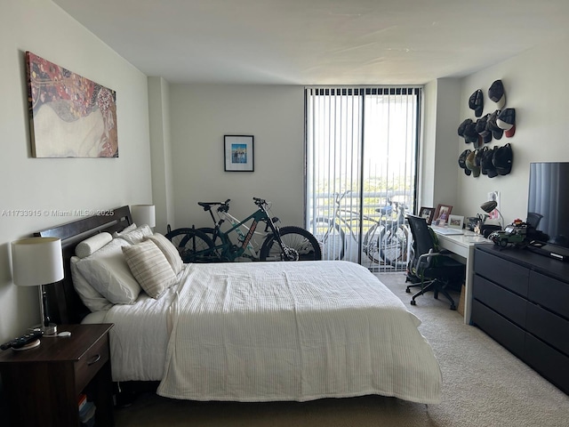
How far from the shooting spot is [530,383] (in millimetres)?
2539

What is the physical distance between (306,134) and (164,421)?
3729mm

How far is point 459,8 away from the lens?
2.48m

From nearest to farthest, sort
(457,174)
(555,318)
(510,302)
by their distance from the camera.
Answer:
(555,318)
(510,302)
(457,174)

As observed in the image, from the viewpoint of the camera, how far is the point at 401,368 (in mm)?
2195

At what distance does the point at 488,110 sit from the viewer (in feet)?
13.4

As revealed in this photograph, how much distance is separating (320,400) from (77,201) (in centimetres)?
215

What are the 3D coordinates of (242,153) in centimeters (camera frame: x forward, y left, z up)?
(489, 55, 78)

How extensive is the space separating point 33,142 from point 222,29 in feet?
5.14

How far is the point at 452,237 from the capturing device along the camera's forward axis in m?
3.86

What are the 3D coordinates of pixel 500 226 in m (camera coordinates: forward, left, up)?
(3.83, -2.22, -0.13)

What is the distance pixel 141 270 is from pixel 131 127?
188 centimetres

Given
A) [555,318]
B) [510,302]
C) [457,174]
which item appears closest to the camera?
[555,318]

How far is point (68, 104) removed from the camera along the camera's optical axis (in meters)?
2.50

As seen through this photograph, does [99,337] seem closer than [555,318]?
Yes

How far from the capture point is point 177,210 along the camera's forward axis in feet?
16.2

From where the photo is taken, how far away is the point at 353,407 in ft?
7.52

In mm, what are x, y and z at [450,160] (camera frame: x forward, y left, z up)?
(4750, -2103, 671)

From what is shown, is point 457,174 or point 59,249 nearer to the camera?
point 59,249

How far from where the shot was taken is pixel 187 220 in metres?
4.95

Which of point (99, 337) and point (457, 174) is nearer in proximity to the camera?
point (99, 337)

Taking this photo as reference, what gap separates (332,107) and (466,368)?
136 inches

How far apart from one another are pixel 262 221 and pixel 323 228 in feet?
2.89
